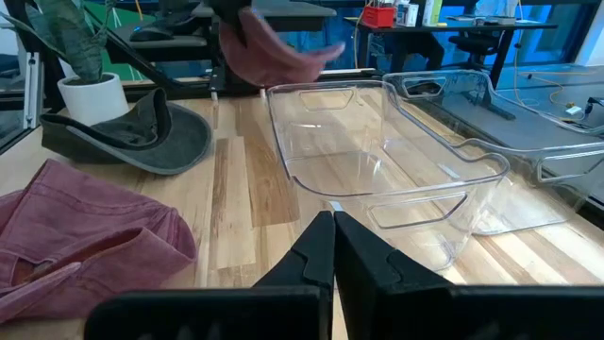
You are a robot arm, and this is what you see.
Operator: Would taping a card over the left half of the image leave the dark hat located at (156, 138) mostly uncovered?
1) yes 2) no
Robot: 2) no
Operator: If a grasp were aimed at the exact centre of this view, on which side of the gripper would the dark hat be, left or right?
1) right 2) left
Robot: 2) left
